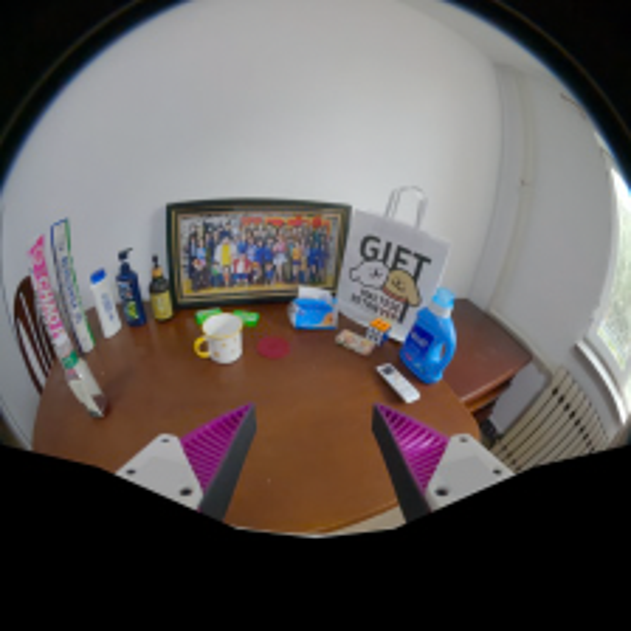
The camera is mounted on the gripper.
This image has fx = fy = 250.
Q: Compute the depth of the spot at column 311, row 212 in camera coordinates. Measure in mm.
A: 756 mm
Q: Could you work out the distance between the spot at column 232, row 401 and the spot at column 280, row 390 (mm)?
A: 110 mm
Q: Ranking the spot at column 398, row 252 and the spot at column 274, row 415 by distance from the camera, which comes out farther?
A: The spot at column 398, row 252
